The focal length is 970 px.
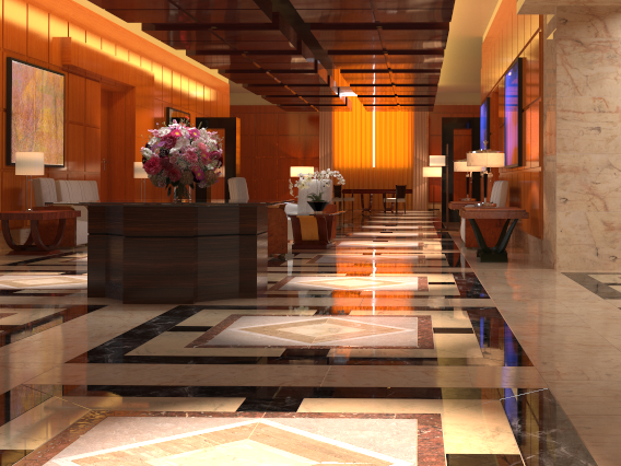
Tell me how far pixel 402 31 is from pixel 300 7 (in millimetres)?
2475

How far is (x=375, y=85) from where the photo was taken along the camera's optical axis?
23.5 m

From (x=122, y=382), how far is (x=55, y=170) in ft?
36.8

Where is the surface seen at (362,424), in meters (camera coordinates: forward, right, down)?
(3.57, 0.19, 0.70)

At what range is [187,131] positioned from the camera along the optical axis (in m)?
7.67

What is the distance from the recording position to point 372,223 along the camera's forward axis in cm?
2197

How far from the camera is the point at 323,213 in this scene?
12910mm

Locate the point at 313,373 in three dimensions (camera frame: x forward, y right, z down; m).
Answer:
(4.55, 0.02, 0.65)

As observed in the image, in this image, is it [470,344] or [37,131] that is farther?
[37,131]

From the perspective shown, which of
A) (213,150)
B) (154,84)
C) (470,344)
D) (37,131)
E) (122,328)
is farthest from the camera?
(154,84)

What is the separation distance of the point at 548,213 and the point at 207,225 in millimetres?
4578

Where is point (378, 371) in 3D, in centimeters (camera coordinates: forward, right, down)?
(458, 32, 65)

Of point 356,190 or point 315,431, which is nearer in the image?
point 315,431

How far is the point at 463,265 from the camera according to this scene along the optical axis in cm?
1053

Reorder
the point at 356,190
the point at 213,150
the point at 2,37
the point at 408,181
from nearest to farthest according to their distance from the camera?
1. the point at 213,150
2. the point at 2,37
3. the point at 356,190
4. the point at 408,181

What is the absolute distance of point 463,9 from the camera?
58.4ft

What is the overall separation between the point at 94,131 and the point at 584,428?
14.4 meters

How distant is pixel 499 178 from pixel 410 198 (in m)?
18.1

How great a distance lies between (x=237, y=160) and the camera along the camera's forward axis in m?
23.6

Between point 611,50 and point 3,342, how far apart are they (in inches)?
268

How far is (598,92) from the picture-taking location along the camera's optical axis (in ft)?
32.0

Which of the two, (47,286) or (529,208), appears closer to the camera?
(47,286)

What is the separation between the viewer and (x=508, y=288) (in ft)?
26.8
